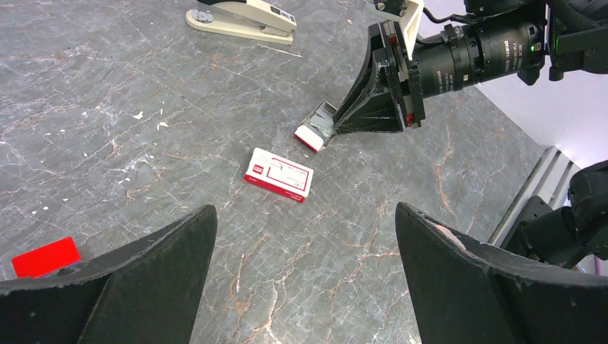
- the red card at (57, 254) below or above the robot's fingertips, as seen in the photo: Below
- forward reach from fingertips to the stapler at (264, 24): 36.7 centimeters
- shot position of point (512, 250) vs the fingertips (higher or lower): Lower
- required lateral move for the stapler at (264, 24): Left
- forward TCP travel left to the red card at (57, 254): 0.8 centimeters
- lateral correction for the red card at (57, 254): Left
